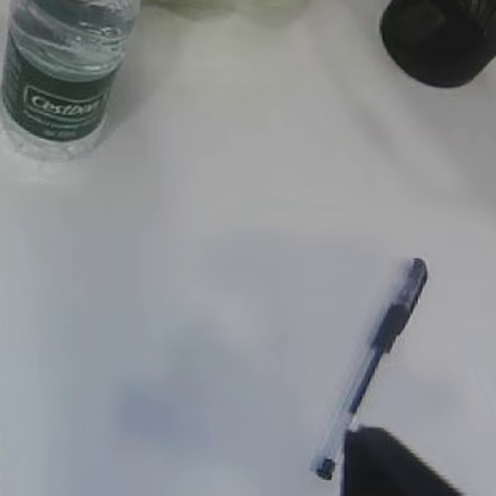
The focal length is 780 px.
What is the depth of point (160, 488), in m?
0.389
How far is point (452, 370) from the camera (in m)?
0.457
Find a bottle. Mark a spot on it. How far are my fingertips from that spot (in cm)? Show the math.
Where the fingertips would meet: pixel (169, 485), depth: about 12.0 cm
Bottle: pixel (75, 8), depth: about 34.1 cm
Forward = object depth - fingertip depth = 34.1 - 12.0 = 22.1 cm
Right of the fingertips: about -3.7 cm
Down from the fingertips: about -14.9 cm
Straight-line distance = sqrt(forward^2 + right^2 + down^2) = sqrt(22.1^2 + (-3.7)^2 + (-14.9)^2) = 26.9 cm
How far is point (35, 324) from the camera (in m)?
0.404
